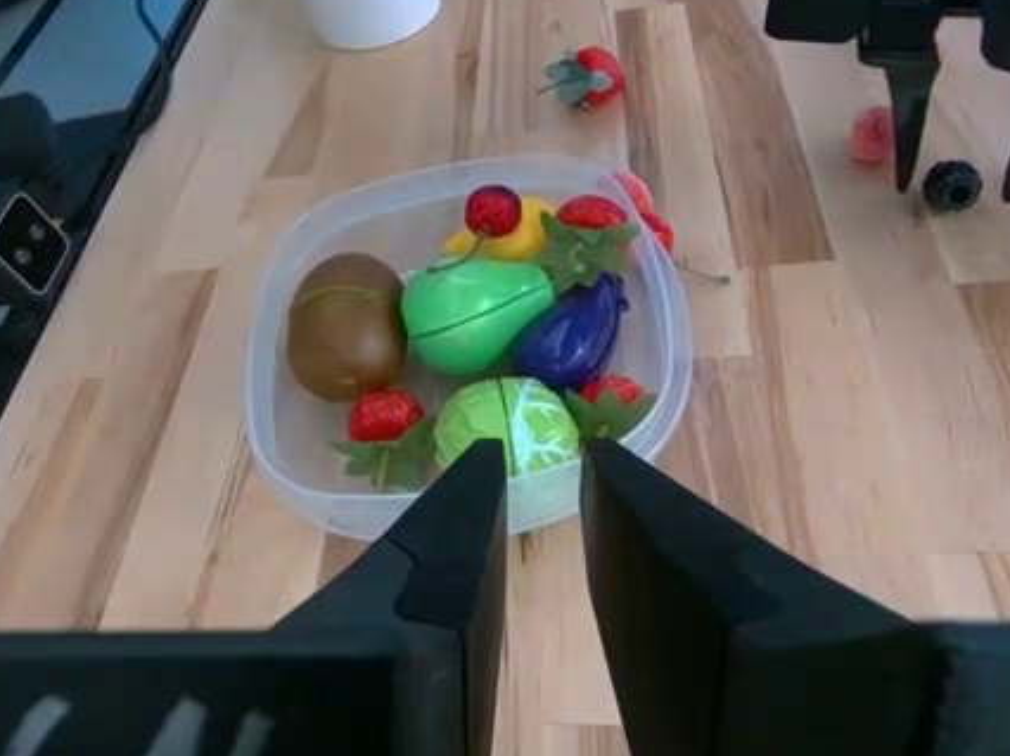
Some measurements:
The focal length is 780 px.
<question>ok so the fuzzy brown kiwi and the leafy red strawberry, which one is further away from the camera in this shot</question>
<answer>leafy red strawberry</answer>
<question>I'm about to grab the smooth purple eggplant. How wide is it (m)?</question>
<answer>0.029</answer>
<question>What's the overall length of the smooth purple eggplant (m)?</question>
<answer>0.049</answer>
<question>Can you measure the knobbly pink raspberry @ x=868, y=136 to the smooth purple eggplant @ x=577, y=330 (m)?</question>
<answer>0.201</answer>
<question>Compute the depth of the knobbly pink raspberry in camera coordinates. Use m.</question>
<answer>0.374</answer>
